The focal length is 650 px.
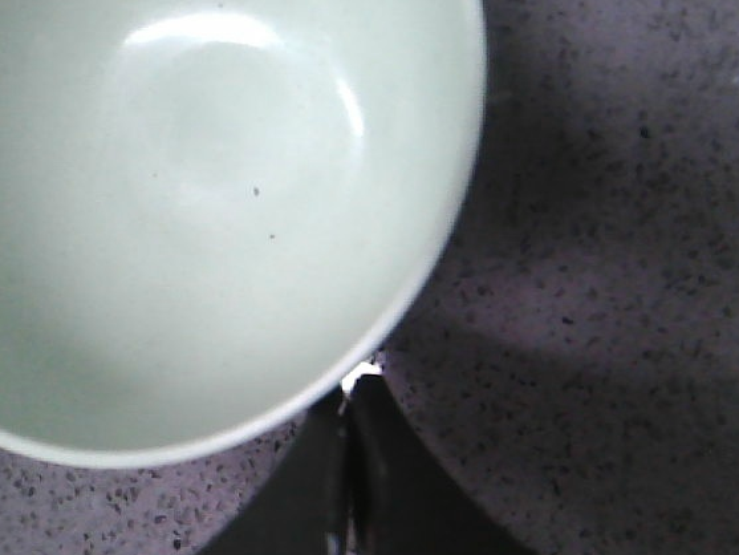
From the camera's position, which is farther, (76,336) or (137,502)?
(137,502)

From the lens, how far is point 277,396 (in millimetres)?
114

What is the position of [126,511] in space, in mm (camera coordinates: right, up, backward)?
(-63, -61, -172)

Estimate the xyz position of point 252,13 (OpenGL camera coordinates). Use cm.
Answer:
(-2.9, 6.6, -16.1)

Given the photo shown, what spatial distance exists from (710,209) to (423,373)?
0.248ft

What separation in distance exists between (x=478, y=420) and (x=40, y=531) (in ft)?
0.39

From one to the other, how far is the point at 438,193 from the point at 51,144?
0.349 ft

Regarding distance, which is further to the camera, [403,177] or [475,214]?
[475,214]

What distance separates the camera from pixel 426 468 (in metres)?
0.08

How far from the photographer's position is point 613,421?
6.07 inches

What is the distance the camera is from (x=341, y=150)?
160 millimetres

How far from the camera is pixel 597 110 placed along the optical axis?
15.7 cm

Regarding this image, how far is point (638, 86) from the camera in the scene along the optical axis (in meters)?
0.15

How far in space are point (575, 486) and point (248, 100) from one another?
12.2cm

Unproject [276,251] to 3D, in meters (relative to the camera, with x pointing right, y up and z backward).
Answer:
(-0.023, 0.006, -0.162)

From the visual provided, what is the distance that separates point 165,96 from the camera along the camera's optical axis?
0.17 meters

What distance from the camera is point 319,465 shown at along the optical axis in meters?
0.08

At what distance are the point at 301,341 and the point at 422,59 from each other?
62 millimetres

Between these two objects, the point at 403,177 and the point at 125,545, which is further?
the point at 125,545

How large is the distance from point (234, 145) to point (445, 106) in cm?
7.1

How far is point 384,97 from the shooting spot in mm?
148
